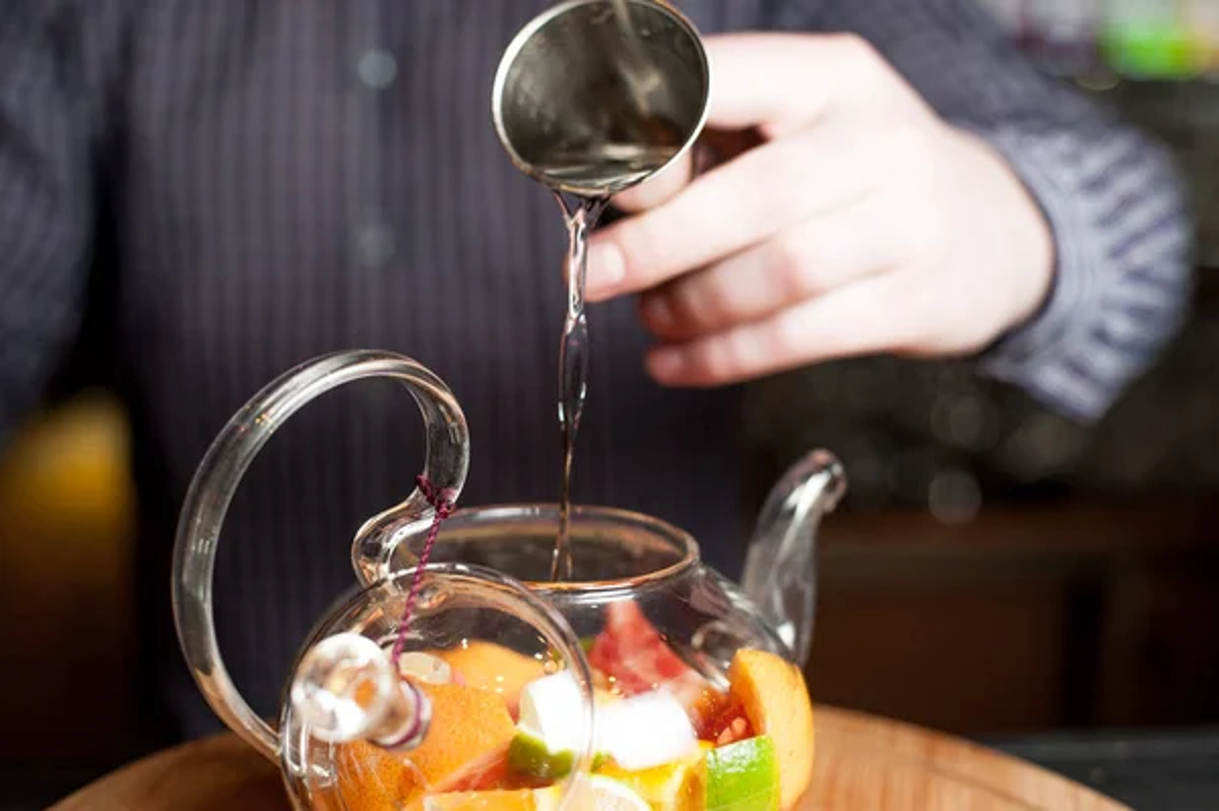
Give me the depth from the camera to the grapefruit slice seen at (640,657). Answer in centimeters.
64.2 cm
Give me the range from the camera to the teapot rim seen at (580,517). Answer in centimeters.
69.6 cm
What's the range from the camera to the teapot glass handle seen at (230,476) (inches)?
23.4 in
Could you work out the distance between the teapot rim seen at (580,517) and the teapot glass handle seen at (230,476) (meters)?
0.135 m
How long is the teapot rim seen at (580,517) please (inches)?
3.4 in
